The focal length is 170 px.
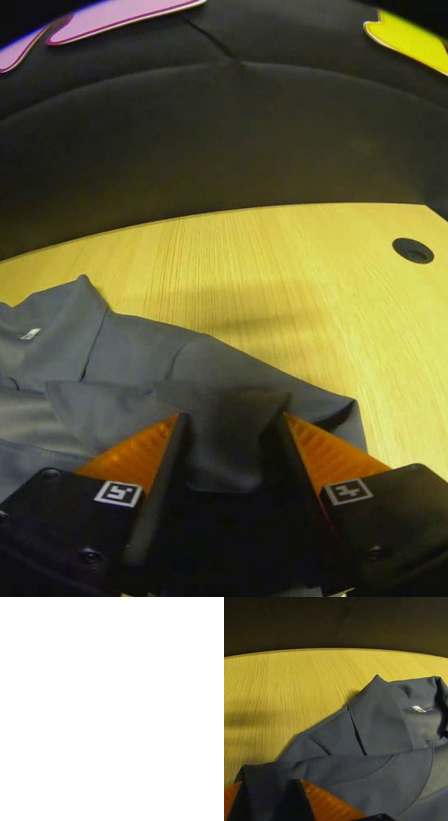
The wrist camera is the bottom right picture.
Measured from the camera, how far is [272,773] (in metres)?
0.14

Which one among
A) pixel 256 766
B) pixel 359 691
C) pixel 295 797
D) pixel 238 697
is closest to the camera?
pixel 295 797

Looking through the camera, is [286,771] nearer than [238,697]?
Yes

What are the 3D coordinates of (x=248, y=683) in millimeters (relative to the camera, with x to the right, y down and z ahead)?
(-138, -49, 238)

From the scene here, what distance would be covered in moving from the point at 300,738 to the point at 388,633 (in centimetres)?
29.9

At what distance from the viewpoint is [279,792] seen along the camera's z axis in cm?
12.3

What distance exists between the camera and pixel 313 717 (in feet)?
0.69

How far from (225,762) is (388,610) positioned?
374mm

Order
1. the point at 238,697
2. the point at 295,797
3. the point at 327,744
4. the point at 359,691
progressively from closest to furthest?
the point at 295,797
the point at 327,744
the point at 238,697
the point at 359,691

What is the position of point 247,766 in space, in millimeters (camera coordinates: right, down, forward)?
(-83, 66, 139)

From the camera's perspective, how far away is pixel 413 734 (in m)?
0.21

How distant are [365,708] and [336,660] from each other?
139 mm

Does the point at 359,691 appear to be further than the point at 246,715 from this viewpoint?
Yes

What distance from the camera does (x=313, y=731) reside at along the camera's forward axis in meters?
0.19

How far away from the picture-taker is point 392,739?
0.21m

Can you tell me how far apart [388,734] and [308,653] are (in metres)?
0.23

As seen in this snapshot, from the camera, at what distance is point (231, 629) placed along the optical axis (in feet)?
0.71

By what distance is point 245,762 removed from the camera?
0.492 feet

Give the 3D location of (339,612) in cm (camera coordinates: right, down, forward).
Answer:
(2.2, -18.4, 24.6)

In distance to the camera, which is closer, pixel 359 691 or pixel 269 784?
pixel 269 784

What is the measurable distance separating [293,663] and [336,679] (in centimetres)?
8.8

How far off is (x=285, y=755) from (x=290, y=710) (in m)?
0.07

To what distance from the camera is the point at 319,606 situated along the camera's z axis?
227 mm
